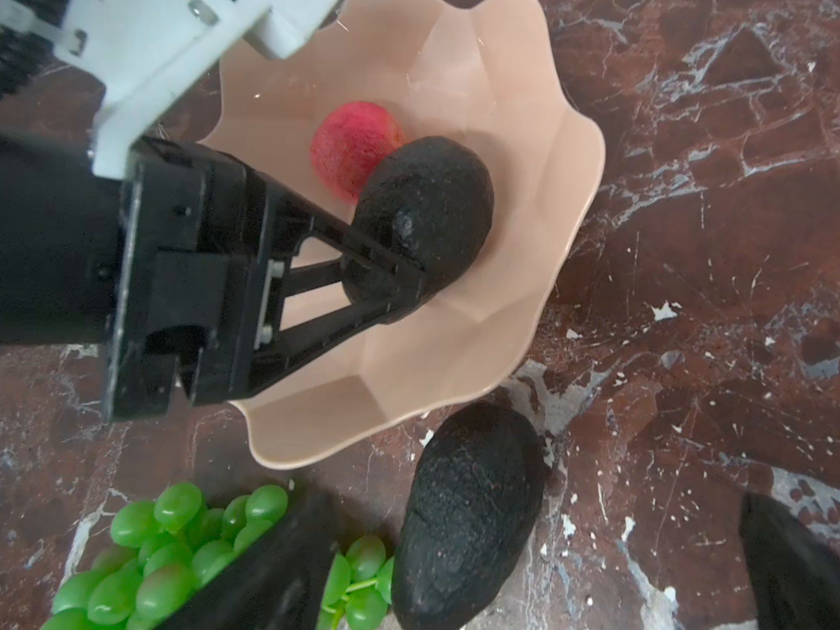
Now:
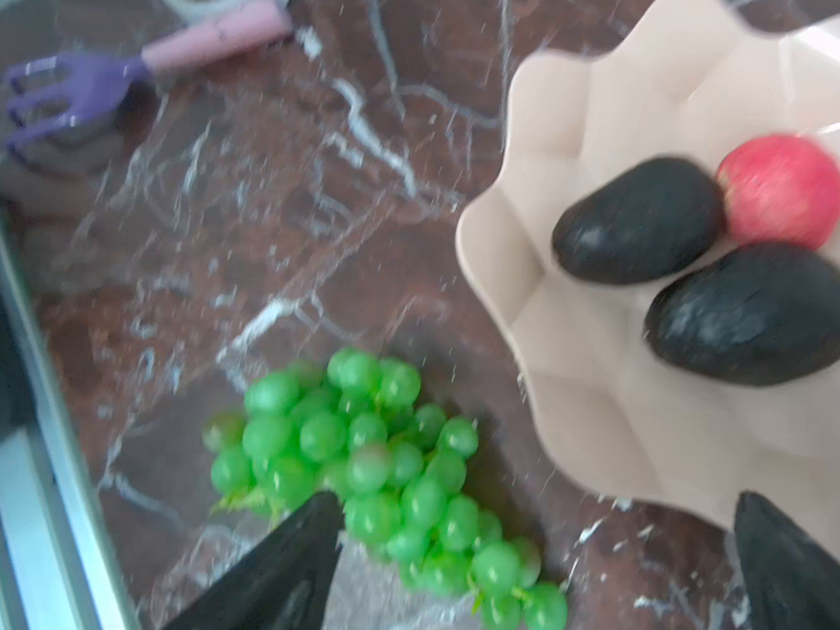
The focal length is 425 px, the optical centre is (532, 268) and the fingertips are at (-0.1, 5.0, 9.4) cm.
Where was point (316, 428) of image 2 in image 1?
[101, 596]
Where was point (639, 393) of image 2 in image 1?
[380, 356]
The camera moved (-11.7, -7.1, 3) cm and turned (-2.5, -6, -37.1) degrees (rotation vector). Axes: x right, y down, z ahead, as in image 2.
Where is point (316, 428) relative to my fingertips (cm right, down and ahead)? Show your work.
Same point in image 1: (101, 596)
Lens distortion: small
Corrected for the turn = (101, 596) rotated by (2.5, 6, 37.1) degrees = (99, 266)
Shift in x = 99 - 316 = -217 px
Pixels from centre = 99 - 532 = -433 px
Depth = (focal length * move right - pixels from centre * move ahead) / shift = (425 * (-11.7) - (-433) * 3) / (-217) = (-4972.5 - (-1299)) / (-217) = -3673.5 / (-217) = 16.9 cm
Right of the camera: about -8.6 cm
Down from the camera: about 5.9 cm
From the fingertips = (right, down, depth) - fingertips = (-8.6, 5.9, 16.9) - (-0.1, 5.0, 9.4) = (-8.5, 0.9, 7.5) cm
If I closed now, would that point be between the fingertips? no
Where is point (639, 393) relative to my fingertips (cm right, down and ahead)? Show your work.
Same point in image 1: (380, 356)
Lens distortion: small
Corrected for the turn = (380, 356) rotated by (2.5, 6, 37.1) degrees = (411, 244)
Shift in x = 411 - 639 = -228 px
Pixels from centre = 411 - 532 = -121 px
Depth = (focal length * move right - pixels from centre * move ahead) / shift = (425 * (-11.7) - (-121) * 3) / (-228) = (-4972.5 - (-363)) / (-228) = -4609.5 / (-228) = 20.2 cm
Right of the camera: about 5.1 cm
Down from the camera: about 5.6 cm
From the fingertips = (right, down, depth) - fingertips = (5.1, 5.6, 20.2) - (-0.1, 5.0, 9.4) = (5.2, 0.6, 10.8) cm
If I closed now, would that point be between the fingertips? no
